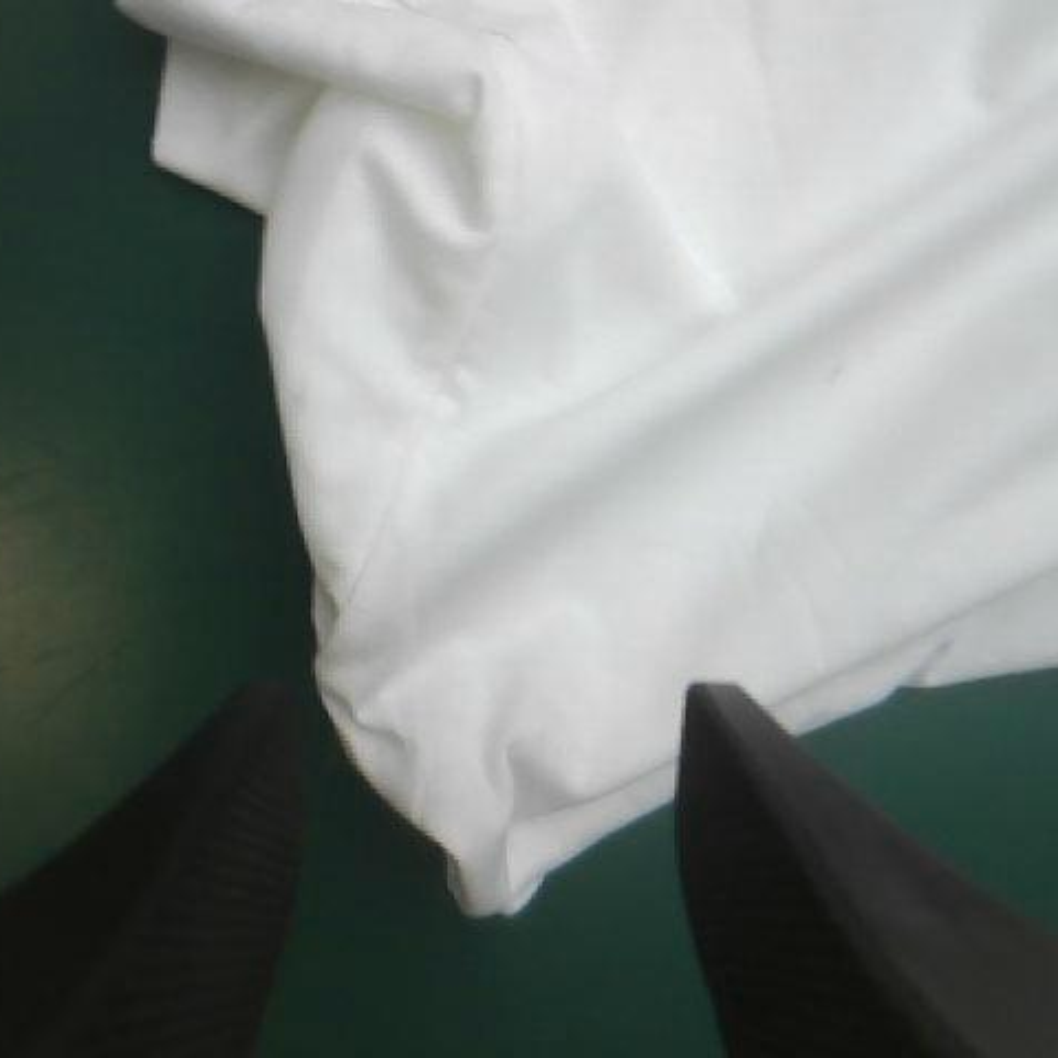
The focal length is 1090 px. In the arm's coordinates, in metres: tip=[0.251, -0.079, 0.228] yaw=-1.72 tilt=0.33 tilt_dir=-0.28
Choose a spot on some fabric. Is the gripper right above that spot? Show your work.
Fabric: pixel (728, 340)
Going straight down, the gripper lands at: (469, 594)
Gap right in the picture ≈ 0.062 m
Gap up in the picture ≈ 0.057 m
Picture right, in the arm's axes = (cos(yaw), sin(yaw)) = (cos(-1.72), sin(-1.72)) = (-0.149, -0.989)
Picture up, in the arm's axes = (-sin(yaw), cos(yaw)) = (0.989, -0.149)
Move = gap right × picture right + gap up × picture up = 0.062 × (-0.149, -0.989) + 0.057 × (0.989, -0.149) = (0.047, -0.070) m
Target = tip + move = (0.251, -0.079) + (0.047, -0.070) = (0.298, -0.149) m
Distance to move = √(0.047² + (-0.070)²) = 0.084 m
Lined up (within 0.02 m)? 0.084 ≥ 0.02, so no
